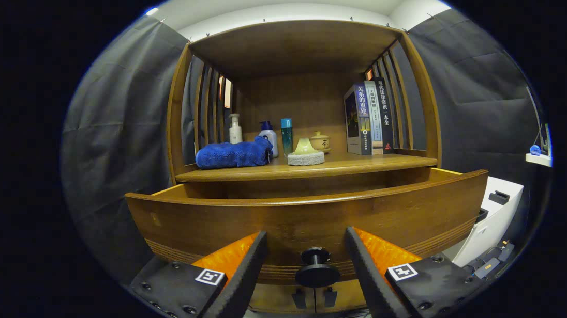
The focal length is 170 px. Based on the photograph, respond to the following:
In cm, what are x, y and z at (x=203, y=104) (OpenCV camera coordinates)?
(-26.2, -20.4, 47.9)

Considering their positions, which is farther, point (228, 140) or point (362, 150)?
point (228, 140)

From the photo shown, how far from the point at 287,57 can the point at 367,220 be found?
600 mm

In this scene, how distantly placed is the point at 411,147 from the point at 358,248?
1.271 feet

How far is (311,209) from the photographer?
0.14 meters

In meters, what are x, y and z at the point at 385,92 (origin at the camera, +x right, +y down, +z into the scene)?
(0.307, -0.247, 0.420)

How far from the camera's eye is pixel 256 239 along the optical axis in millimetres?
130

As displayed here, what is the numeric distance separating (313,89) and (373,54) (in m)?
0.31

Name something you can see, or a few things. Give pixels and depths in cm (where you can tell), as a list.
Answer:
- folded blue towel [233,154]: 37.7 cm
- white pump bottle [235,128]: 61.8 cm
- small lidded jar [319,141]: 57.8 cm
- white box [492,217]
- countertop [342,166]: 28.9 cm
- blue-capped bottle [268,137]

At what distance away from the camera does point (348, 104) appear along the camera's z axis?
55.4cm

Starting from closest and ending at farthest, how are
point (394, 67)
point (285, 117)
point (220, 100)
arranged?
point (394, 67) → point (220, 100) → point (285, 117)

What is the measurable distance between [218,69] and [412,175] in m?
0.72

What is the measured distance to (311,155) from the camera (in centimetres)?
34.2

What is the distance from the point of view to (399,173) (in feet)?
1.12

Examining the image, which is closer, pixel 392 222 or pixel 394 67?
pixel 392 222

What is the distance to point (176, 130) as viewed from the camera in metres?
0.33

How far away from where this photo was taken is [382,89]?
0.42 metres

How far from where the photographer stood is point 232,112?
0.68m
